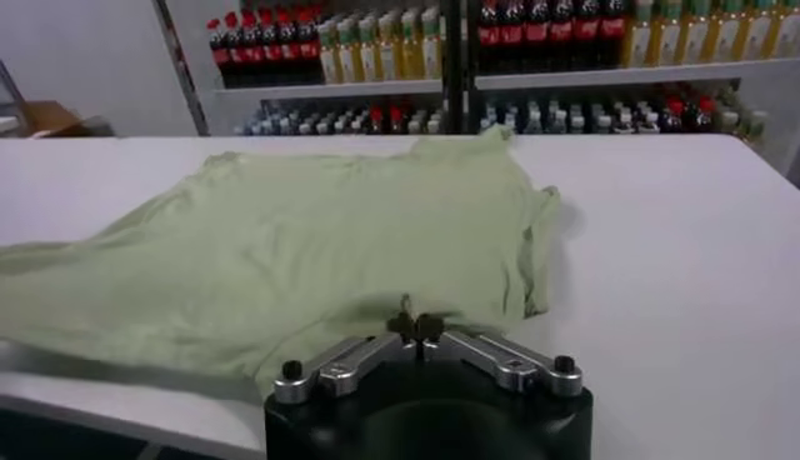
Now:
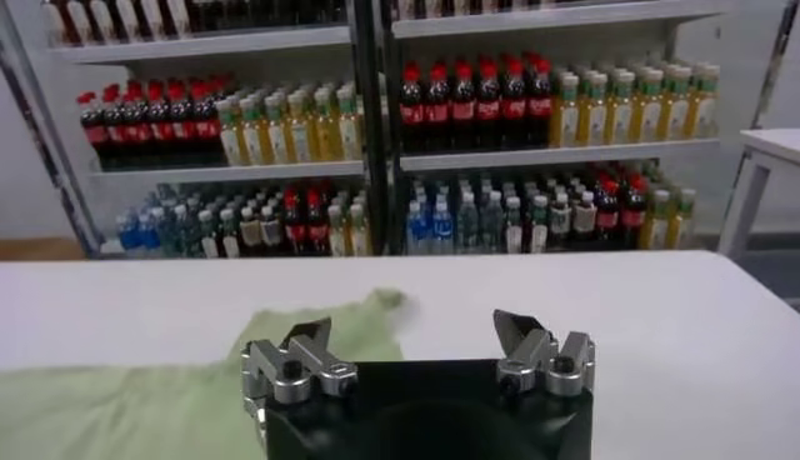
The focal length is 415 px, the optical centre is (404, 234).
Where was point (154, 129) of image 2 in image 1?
[266, 50]
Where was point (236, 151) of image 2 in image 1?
[333, 70]
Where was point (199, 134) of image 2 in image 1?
[302, 55]
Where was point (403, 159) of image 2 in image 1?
[477, 78]
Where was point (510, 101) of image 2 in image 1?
[583, 22]
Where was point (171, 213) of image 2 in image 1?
[277, 125]
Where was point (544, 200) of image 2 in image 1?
[608, 120]
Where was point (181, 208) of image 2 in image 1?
[285, 121]
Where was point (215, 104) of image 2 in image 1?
[316, 28]
